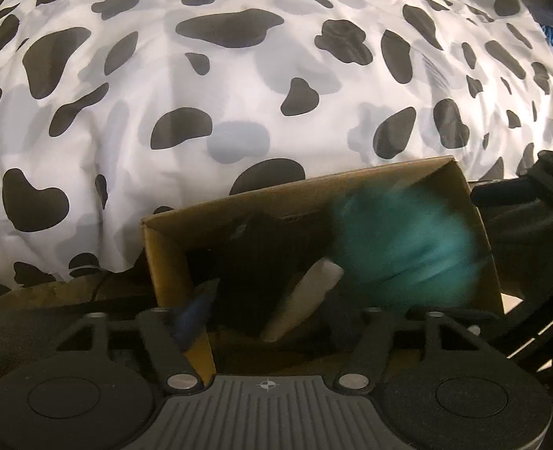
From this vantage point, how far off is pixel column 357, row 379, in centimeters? around 6 centimetres
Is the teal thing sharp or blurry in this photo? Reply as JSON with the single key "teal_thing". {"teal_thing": "blurry"}
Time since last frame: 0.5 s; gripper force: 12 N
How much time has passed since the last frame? 0.5 s
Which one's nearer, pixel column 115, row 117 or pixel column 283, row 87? pixel column 115, row 117
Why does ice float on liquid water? Ice floats because it is less dense than liquid water.
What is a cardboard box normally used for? A cardboard box is normally used for storing or carrying things.
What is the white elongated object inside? A cardboard box
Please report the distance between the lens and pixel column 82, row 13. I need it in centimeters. around 21 centimetres
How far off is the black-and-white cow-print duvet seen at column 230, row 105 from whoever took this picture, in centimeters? around 22 centimetres
